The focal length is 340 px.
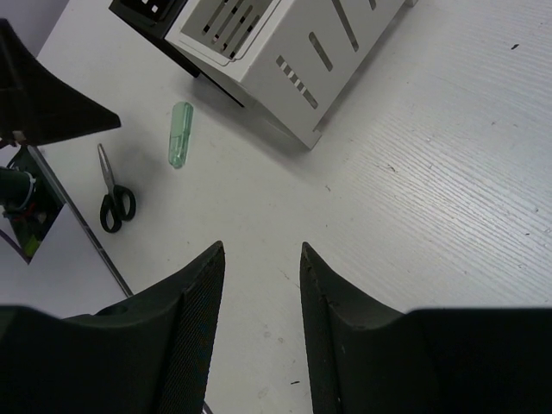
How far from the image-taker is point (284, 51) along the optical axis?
0.803 feet

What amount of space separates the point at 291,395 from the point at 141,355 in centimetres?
28.5

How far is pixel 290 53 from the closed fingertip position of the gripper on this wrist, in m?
0.169

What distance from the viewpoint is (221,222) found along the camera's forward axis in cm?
38.0

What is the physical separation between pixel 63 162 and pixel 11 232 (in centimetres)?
16.4

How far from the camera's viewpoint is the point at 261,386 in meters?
0.317

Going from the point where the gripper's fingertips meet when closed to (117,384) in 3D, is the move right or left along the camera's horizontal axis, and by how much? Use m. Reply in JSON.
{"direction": "left", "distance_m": 0.020}

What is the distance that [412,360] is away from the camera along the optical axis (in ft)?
0.117

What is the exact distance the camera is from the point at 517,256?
0.245 metres

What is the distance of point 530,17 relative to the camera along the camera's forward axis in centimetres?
27.4

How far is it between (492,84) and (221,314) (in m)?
0.328

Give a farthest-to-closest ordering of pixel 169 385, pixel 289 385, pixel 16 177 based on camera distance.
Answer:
pixel 16 177 > pixel 289 385 > pixel 169 385

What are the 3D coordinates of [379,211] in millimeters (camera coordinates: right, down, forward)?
(92, 0, 299)

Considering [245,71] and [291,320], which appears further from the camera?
[291,320]

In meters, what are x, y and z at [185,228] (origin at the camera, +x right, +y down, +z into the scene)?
(-0.108, 0.020, 0.402)

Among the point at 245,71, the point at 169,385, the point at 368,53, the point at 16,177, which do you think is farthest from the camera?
the point at 16,177

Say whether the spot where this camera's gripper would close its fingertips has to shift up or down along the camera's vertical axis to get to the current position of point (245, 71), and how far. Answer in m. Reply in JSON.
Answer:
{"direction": "up", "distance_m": 0.115}

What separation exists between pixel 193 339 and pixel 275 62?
8.36 inches

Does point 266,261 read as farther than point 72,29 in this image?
No

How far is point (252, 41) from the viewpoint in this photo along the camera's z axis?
23.5 cm

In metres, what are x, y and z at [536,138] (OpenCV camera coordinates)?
(0.198, -0.056, 0.254)

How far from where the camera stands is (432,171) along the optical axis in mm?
285

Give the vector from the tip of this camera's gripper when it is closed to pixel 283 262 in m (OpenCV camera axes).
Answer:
(0.013, 0.033, 0.183)

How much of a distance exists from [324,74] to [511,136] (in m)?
0.157

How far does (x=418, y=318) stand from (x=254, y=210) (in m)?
0.330

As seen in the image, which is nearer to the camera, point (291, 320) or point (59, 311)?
point (291, 320)

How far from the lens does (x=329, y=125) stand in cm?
34.1
